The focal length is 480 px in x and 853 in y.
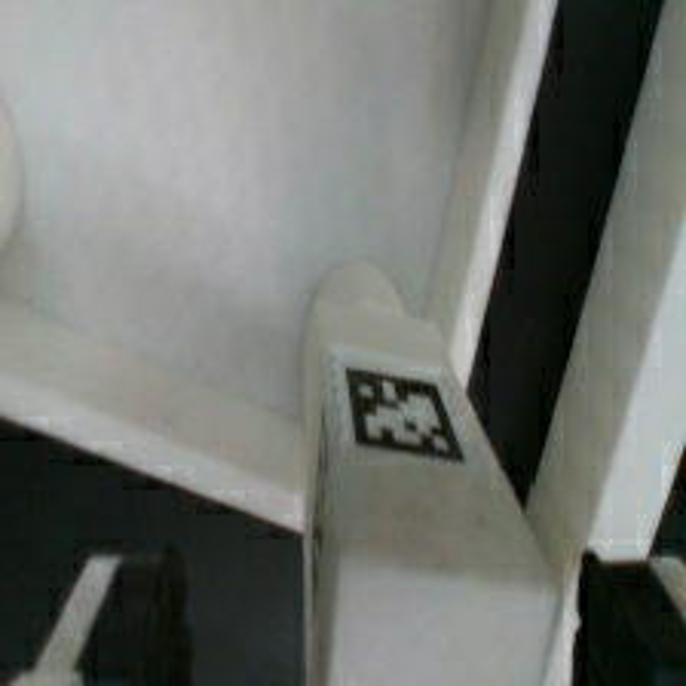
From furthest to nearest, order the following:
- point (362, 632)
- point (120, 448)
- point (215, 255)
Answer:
point (215, 255) → point (120, 448) → point (362, 632)

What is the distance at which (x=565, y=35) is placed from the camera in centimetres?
14.5

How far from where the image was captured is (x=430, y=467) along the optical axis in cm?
8.0

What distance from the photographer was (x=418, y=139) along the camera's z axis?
0.144m

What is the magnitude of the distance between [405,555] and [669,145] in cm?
12.1

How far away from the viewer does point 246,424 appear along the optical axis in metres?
0.146

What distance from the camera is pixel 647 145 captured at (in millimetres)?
146

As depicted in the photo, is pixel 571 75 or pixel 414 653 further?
pixel 571 75

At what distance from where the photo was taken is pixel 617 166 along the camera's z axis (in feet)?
0.507

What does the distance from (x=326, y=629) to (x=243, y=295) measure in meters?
0.091

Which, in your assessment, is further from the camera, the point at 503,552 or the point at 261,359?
the point at 261,359

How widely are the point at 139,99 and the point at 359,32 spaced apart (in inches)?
2.45

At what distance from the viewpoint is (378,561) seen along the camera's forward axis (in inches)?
2.51

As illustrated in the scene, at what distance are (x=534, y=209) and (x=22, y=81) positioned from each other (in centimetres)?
15.0

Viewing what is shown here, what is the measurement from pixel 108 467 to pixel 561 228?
0.500ft

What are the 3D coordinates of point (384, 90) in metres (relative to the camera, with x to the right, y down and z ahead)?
(0.011, -0.040, 0.141)

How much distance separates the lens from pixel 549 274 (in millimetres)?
159

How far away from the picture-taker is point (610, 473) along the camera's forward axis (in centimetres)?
14.2

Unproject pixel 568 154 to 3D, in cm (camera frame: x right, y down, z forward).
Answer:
(6.9, -3.2, 15.2)

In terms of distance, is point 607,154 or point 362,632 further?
point 607,154

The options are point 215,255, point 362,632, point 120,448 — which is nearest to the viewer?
point 362,632

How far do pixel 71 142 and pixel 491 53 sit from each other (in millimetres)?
117

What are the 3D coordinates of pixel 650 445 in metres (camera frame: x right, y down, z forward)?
(0.088, 0.018, 0.141)
